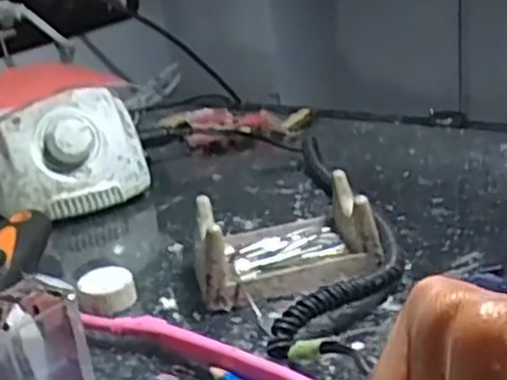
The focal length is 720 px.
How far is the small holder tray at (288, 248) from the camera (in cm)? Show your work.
Opposite edges: (194, 256), (375, 223)
Real size ≈ 10.4 cm
Size in the image = √((375 - 194)² + (256 - 223)²) = 184 px
Depth = focal length × real size / size in the image = 720 × 10.4 / 184 = 40.7 cm
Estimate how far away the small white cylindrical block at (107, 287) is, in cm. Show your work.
Opposite edges: (77, 290), (136, 290)
Real size ≈ 3.2 cm
Size in the image = 136 - 77 = 59 px
Depth = focal length × real size / size in the image = 720 × 3.2 / 59 = 39.1 cm
